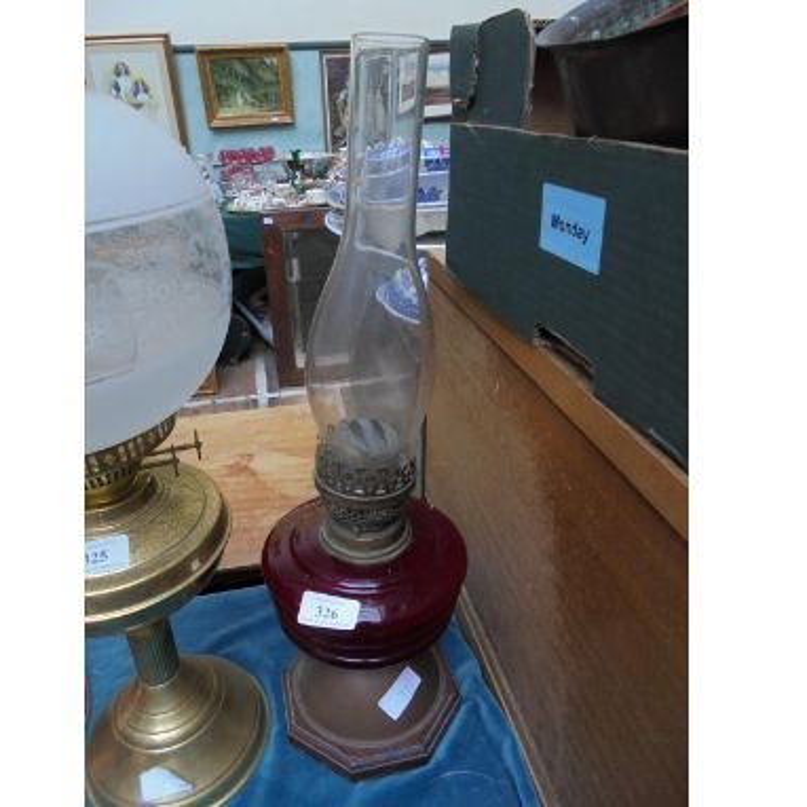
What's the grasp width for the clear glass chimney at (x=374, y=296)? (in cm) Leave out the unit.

7.6

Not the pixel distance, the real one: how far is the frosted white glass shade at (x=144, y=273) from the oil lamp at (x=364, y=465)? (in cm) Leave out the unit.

19.8

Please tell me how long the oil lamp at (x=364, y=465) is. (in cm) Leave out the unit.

54.6

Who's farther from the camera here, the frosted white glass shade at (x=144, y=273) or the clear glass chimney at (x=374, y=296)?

clear glass chimney

